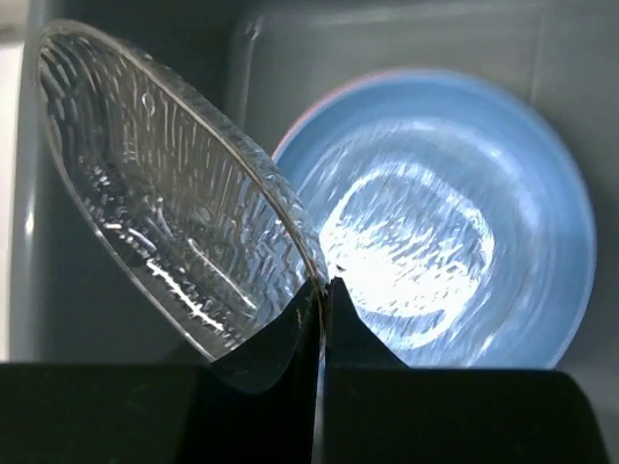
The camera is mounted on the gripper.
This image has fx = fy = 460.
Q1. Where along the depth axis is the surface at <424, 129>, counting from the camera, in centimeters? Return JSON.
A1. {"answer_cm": 26.0}

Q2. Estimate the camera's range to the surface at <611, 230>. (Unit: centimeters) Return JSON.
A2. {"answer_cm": 23.8}

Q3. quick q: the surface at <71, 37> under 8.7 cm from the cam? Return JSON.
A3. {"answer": false}

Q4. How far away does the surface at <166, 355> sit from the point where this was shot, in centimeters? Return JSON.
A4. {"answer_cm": 34.6}

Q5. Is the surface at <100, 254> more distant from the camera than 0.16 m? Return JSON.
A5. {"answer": true}

